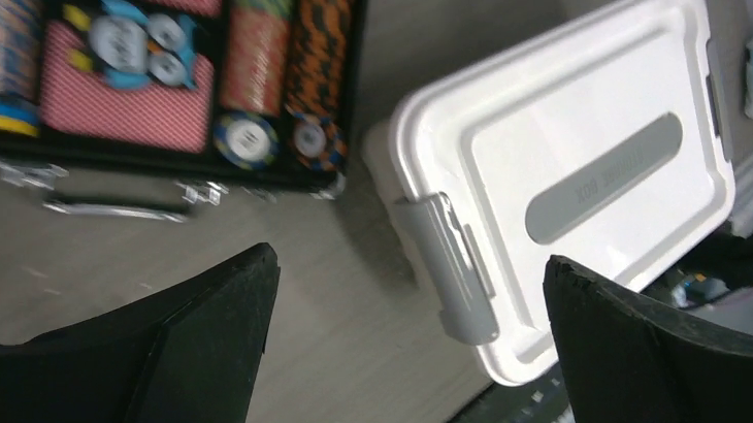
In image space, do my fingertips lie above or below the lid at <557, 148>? below
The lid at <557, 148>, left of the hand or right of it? right
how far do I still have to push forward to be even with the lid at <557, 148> 13.9 centimeters
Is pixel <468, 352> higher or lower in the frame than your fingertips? lower
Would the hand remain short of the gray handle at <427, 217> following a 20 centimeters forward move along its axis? no
